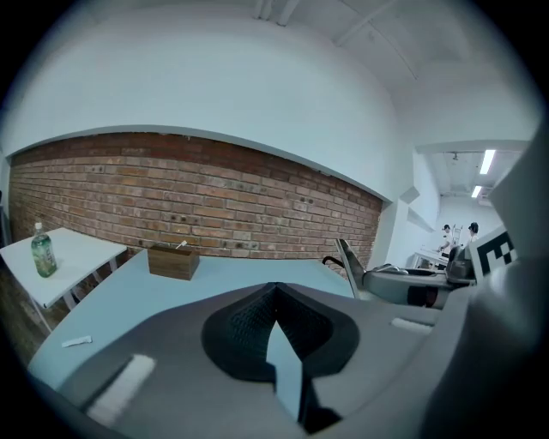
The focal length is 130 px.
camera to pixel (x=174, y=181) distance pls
Around 593 millimeters
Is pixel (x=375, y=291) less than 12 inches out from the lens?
Yes
